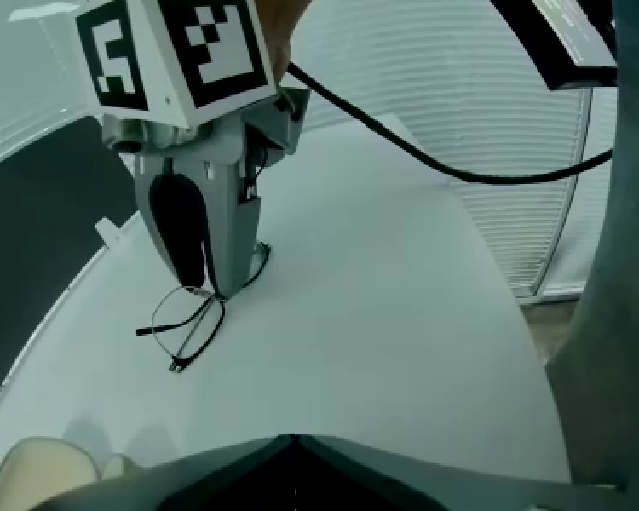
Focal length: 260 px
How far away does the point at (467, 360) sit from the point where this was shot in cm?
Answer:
11.9
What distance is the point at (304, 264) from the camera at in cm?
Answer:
21.7
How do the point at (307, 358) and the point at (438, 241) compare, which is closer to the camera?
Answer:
point at (307, 358)
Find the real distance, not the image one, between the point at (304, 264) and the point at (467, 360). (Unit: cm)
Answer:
14.2
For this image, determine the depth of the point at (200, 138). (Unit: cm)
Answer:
12.9
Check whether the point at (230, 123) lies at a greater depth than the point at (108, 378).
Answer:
no
